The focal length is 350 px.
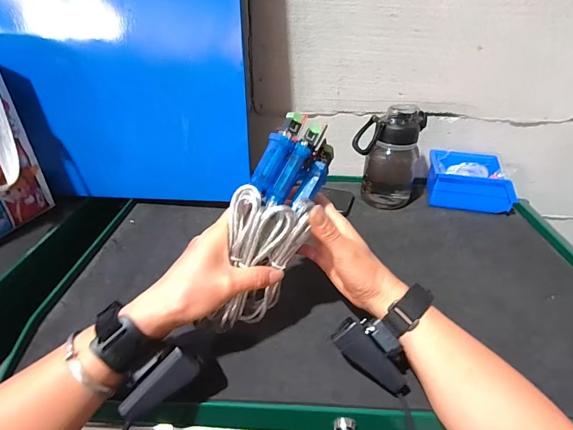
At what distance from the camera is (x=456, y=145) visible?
66.3 cm

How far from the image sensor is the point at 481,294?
45.0cm

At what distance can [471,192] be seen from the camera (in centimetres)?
60.5

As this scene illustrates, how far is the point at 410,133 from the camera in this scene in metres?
0.57

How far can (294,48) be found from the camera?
23.45 inches

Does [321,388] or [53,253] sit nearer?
[321,388]

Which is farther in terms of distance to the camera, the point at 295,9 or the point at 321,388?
the point at 295,9

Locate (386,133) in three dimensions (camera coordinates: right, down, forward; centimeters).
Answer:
(16.5, -13.4, 57.1)

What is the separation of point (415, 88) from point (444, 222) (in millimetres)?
244

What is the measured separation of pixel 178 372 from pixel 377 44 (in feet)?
1.87

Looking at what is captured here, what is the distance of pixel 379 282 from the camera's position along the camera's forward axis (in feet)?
1.08

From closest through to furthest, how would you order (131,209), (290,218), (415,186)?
(290,218) → (131,209) → (415,186)

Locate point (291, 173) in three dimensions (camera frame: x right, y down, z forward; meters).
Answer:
(0.005, -0.040, 0.329)

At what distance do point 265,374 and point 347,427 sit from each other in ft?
0.30

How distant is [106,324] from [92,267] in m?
0.24

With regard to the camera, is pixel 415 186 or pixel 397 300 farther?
pixel 415 186

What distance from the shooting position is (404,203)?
642 millimetres

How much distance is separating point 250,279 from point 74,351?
0.486ft

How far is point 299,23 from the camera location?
57.3cm

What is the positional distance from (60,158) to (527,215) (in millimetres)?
815

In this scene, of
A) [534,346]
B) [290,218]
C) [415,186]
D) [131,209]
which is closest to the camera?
[290,218]

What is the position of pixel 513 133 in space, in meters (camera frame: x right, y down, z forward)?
(0.425, -0.152, 0.649)

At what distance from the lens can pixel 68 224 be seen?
0.56 metres
